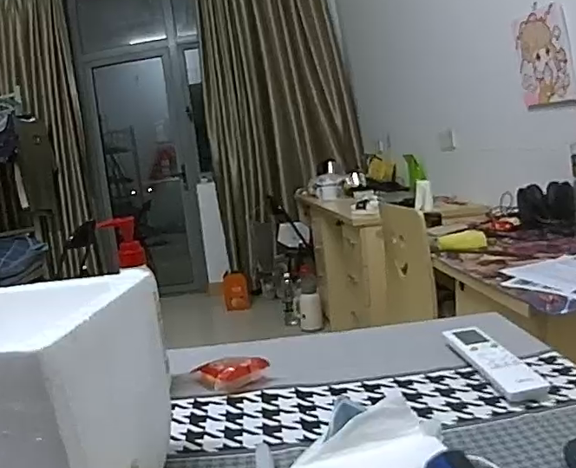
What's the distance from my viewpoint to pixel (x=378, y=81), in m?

3.34 m

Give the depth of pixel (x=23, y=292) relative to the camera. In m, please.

0.42 m

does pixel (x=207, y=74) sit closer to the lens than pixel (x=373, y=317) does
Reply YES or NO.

NO

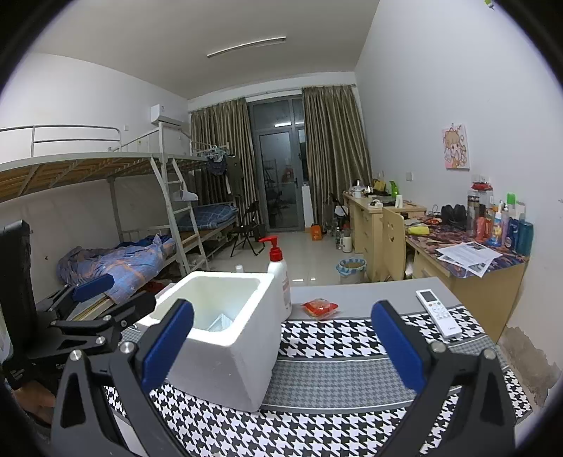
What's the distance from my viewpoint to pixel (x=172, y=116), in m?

3.20 m

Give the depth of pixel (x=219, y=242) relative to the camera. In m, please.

3.47 m

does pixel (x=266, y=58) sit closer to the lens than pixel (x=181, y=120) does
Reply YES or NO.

YES

